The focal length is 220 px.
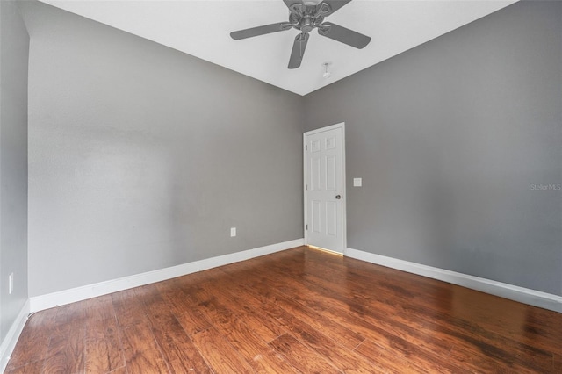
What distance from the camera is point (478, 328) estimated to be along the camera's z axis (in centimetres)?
163

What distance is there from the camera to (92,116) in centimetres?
216

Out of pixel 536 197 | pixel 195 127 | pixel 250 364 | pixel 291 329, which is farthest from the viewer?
pixel 195 127

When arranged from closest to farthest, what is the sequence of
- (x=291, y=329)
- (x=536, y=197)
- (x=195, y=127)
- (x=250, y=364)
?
1. (x=250, y=364)
2. (x=291, y=329)
3. (x=536, y=197)
4. (x=195, y=127)

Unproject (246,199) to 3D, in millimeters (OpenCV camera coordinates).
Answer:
(-517, 190, 3287)

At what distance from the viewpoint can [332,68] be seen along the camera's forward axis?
314 cm

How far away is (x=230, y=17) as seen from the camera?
2166 millimetres

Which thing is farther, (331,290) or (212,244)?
(212,244)

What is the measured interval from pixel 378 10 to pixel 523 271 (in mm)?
2742

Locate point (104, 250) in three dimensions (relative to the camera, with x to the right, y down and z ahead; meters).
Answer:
(-1.75, 0.63, 2.19)

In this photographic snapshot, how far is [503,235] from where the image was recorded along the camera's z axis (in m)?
2.09

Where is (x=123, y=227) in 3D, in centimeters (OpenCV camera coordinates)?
(-164, 42, 229)

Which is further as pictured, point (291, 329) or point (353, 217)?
point (353, 217)

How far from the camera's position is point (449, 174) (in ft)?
7.95

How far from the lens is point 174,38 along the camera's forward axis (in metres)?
2.48

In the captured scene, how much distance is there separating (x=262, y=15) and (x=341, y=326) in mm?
2835

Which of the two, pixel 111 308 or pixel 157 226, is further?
pixel 157 226

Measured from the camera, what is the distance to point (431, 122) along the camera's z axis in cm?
255

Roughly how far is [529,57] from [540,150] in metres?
0.84

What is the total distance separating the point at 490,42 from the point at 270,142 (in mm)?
2738

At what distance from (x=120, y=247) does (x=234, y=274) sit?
1.24 meters

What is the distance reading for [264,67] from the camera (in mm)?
3100

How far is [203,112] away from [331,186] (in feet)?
7.20
